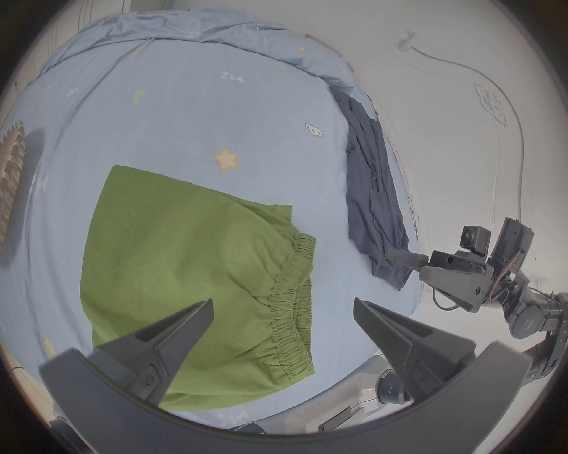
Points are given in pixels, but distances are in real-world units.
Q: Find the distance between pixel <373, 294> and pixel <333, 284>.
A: They're about 14 cm apart.
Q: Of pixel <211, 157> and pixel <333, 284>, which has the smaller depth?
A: Pretty sure it's pixel <211, 157>.
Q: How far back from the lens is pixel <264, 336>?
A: That's 15 cm.
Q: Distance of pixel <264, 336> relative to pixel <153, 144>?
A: Best guess: 30 cm.
